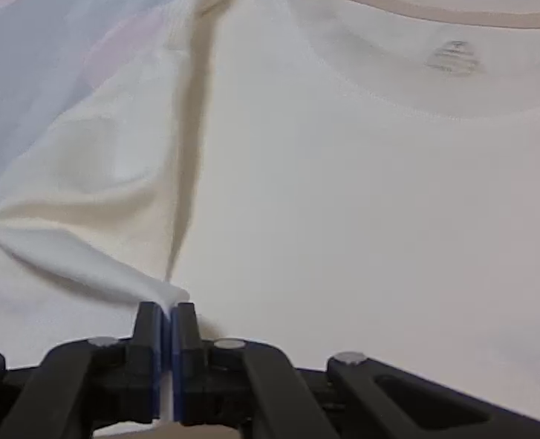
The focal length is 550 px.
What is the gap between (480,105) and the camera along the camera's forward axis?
22.6 centimetres

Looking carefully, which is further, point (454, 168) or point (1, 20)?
point (1, 20)

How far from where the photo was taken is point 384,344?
7.47 inches

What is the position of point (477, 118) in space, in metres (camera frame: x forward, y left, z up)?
(0.224, -0.089, 0.041)

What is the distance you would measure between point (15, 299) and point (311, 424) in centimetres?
14.8

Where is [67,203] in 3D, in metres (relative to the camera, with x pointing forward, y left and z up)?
(0.223, 0.084, 0.006)

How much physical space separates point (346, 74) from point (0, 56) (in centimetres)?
22.9

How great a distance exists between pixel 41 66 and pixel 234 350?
0.274 m

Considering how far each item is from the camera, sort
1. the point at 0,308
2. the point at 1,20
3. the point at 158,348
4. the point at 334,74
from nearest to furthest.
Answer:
the point at 158,348
the point at 0,308
the point at 334,74
the point at 1,20

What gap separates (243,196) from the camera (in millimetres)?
232

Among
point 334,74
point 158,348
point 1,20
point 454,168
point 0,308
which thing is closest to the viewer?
point 158,348

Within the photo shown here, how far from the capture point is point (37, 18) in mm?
340

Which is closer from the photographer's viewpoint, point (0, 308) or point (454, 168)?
point (0, 308)

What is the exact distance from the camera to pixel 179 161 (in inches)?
9.49

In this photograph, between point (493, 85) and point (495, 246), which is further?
point (493, 85)

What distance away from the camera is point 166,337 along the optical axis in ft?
0.382

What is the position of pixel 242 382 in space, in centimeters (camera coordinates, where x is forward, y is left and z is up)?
(9.5, 0.4, -2.8)

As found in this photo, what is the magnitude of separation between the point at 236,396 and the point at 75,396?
1.16 inches

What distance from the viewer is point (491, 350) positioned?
179mm

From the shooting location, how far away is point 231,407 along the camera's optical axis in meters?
0.094

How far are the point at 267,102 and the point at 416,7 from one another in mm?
93

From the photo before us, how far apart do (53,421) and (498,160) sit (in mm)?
196

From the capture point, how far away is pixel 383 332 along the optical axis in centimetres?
19.2
